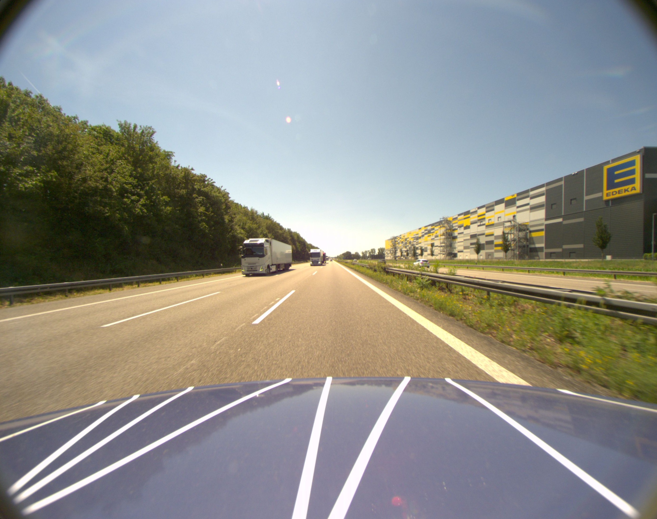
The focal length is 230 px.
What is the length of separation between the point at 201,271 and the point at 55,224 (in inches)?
538

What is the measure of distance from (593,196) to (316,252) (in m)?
84.2

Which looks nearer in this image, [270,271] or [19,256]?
[19,256]

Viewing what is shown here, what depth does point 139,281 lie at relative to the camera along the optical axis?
618 inches

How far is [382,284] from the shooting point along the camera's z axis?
1375cm

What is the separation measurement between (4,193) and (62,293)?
18.3 feet

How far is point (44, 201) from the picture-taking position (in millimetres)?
14677

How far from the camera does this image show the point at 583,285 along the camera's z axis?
48.1 ft

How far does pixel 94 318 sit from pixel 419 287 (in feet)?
39.8

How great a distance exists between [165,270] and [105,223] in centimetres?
626

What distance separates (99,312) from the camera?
26.7 ft

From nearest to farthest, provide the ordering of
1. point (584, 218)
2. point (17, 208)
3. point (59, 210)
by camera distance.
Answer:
point (17, 208), point (59, 210), point (584, 218)

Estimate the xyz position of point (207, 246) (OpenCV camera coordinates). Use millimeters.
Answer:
(-17580, -2218, 33230)

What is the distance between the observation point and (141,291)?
14177mm

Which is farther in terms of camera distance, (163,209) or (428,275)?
(163,209)

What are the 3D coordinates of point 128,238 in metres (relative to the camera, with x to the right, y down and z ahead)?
(-16.70, -1.96, 19.19)

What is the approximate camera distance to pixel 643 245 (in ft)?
189

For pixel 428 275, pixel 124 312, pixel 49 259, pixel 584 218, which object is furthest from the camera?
pixel 584 218

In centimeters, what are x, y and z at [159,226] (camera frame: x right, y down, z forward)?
(-1624, -334, 2195)

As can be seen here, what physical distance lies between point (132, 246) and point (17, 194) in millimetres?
8721

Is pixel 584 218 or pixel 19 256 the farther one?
pixel 584 218

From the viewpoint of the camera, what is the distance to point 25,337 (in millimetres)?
5472

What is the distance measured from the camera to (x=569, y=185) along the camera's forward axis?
246ft
